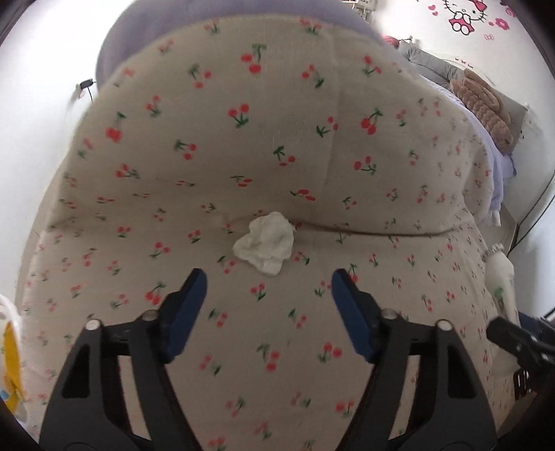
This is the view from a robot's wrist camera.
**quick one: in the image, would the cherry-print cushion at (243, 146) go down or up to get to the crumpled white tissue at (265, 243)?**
down

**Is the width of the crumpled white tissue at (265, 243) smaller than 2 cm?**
no

